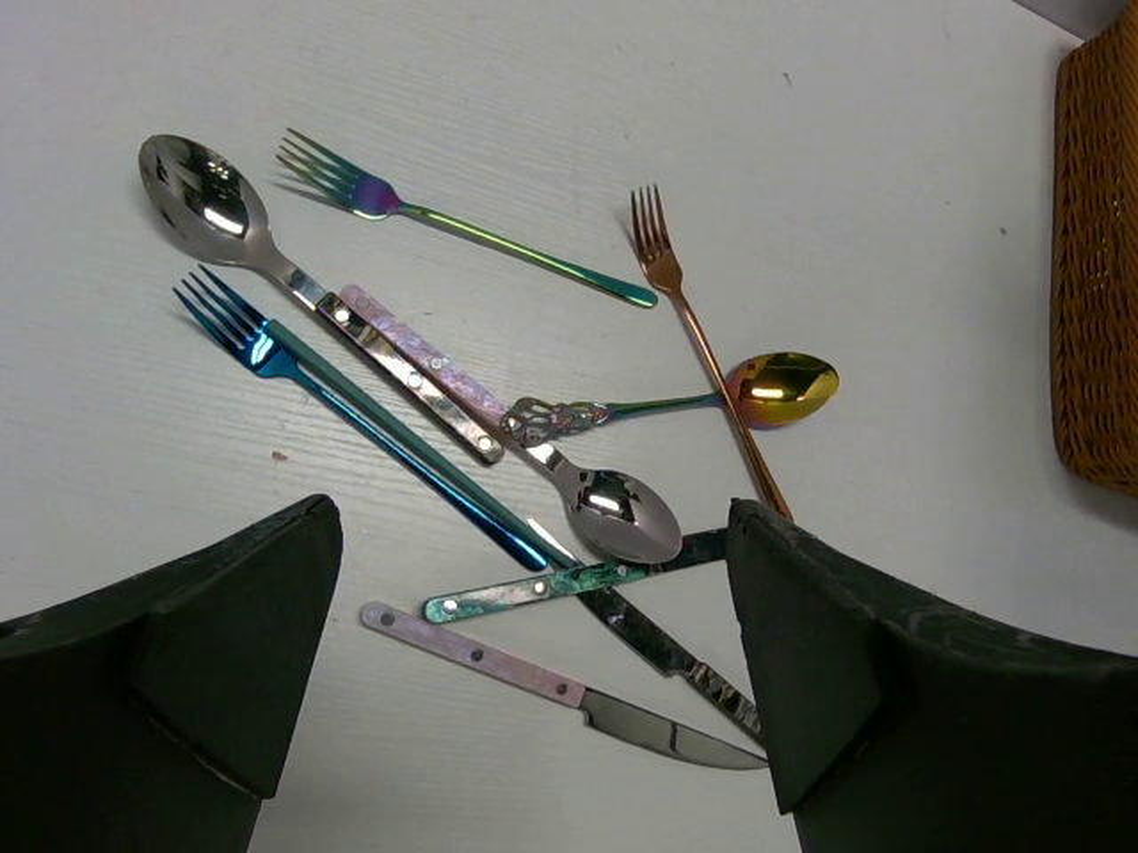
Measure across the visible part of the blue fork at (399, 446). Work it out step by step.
True size ≈ 21.3 cm
Opposite edges: (184, 285), (551, 560)
Apparent size = sqrt((551 - 184)^2 + (560 - 285)^2) = 459 px
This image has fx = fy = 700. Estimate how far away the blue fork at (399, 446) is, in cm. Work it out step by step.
Distance = focal length * true size / apparent size = 700 * 21.3 / 459 = 32.5 cm
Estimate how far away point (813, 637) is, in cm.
9.8
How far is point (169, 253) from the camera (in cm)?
31.9
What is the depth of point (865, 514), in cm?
42.9
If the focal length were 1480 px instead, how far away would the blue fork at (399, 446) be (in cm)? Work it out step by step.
Distance = focal length * true size / apparent size = 1480 * 21.3 / 459 = 68.7 cm
